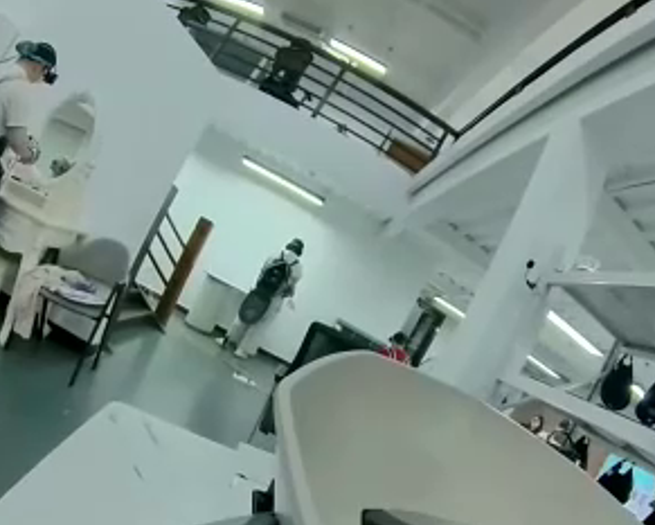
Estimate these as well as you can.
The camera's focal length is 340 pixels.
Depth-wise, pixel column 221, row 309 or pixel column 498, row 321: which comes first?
Pixel column 498, row 321
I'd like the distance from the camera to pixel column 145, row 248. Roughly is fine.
7 ft
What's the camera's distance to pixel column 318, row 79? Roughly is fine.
14 ft
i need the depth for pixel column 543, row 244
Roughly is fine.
4 ft
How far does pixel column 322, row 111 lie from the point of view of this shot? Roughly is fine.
14 ft
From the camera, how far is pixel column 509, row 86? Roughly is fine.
13 ft
